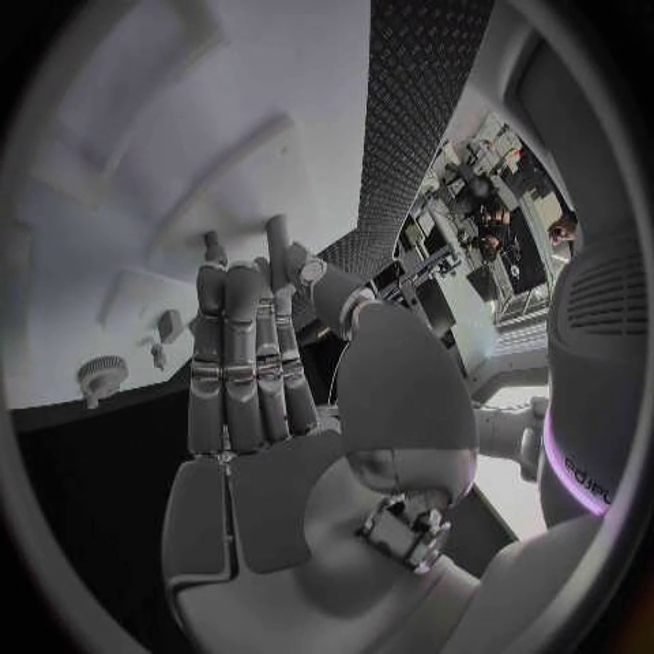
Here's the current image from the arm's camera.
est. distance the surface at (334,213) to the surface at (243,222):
0.097 m
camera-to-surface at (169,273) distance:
0.102 m
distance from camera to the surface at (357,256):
0.339 m
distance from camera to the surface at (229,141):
0.064 m
